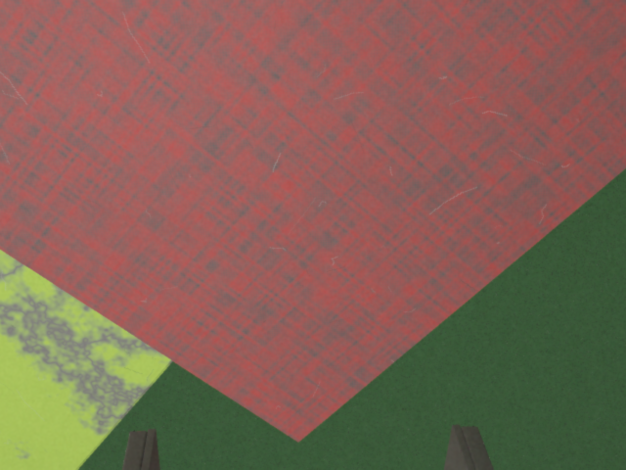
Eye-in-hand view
### With the spot at <286, 328> as zero, what's the depth of the spot at <515, 448>?
about 54.2in

### What distance is the spot at <20, 339> from the camera at?
about 15.2in

### What's the z-distance of the spot at <185, 287> from the camera?
about 14.8in

### Where along the depth axis is the spot at <570, 307>, counting from the camera?
about 61.8in

### Is the spot at <57, 240> more in the foreground than the spot at <589, 349>?
yes

### The spot at <570, 307> is how far from the spot at <185, 287>?
about 53.4in

### How distant is the spot at <589, 349> from the spot at <286, 328>?
about 55.4in

### how far is it the spot at <20, 339> to the spot at <515, 448>
about 63.2in

